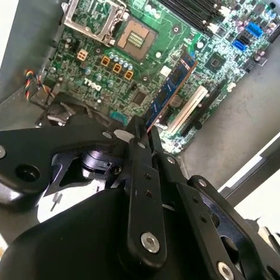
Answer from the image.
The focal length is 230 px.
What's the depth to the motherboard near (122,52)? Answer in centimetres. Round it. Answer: 31 centimetres
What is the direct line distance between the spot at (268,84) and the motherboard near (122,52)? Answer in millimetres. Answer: 191 millimetres
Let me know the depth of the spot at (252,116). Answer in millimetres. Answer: 289 millimetres
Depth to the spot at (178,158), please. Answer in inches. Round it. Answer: 16 inches
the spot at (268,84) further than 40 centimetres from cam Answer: no
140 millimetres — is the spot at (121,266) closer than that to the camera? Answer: yes
